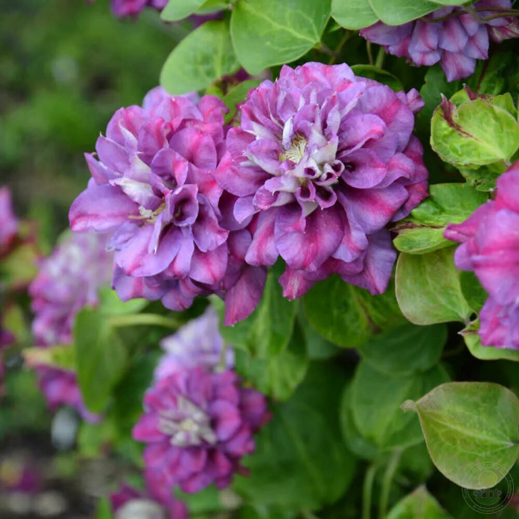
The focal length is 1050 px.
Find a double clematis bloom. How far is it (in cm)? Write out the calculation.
Position in the image: (167, 204)
Endpoints: (138, 106), (229, 322)
Apparent size = √((229 - 138)² + (322 - 106)²) = 234 px
Real size ≈ 10.6 cm
Depth = focal length × real size / apparent size = 1050 × 10.6 / 234 = 47.6 cm
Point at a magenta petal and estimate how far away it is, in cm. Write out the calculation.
Position in the image: (100, 209)
Endpoints: (68, 216), (134, 202)
Apparent size = √((134 - 68)² + (216 - 202)²) = 67 px
Real size ≈ 3.1 cm
Depth = focal length × real size / apparent size = 1050 × 3.1 / 67 = 48.6 cm
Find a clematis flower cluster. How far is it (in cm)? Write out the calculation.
Position in the image: (325, 175)
Endpoints: (321, 278), (327, 67)
Apparent size = √((327 - 321)² + (278 - 67)²) = 211 px
Real size ≈ 9.1 cm
Depth = focal length × real size / apparent size = 1050 × 9.1 / 211 = 45.3 cm
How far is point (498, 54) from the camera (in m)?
0.49
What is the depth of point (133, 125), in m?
0.48
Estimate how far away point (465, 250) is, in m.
0.42
